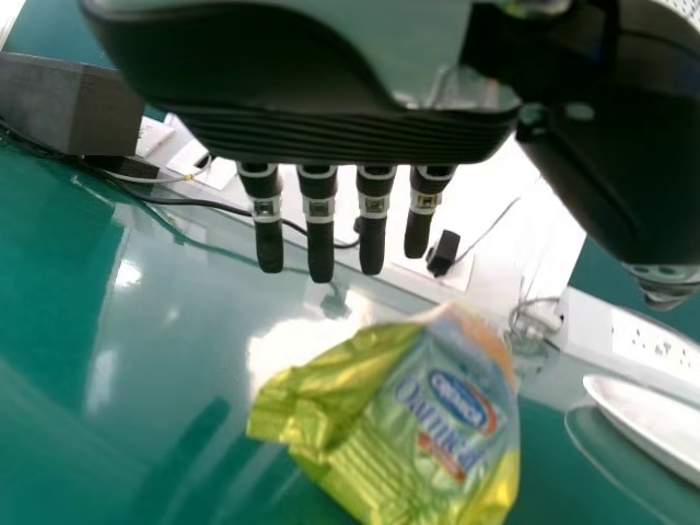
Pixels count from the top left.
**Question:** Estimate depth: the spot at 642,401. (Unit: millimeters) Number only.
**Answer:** 319

